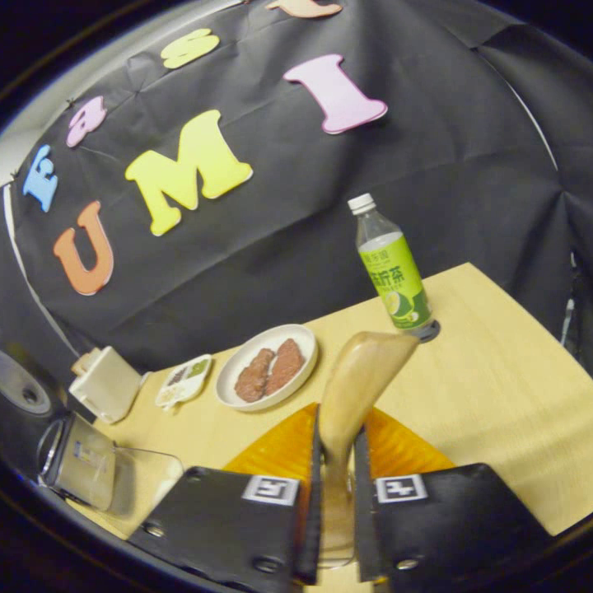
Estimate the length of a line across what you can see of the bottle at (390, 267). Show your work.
Actual span ≈ 6.3 cm
Edges: (369, 278), (412, 257)
Span in the image = √((412 − 369)² + (278 − 257)²) = 48 px
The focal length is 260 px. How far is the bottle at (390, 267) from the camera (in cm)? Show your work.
Depth = focal length × actual span ÷ span in the image = 260 × 6.3 ÷ 48 = 34.1 cm
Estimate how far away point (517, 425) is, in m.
0.18
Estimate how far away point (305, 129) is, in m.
0.49
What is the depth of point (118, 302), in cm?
66.6
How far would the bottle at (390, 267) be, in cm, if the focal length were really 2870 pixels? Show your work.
Depth = focal length × actual span ÷ span in the image = 2870 × 6.3 ÷ 48 = 376.7 cm
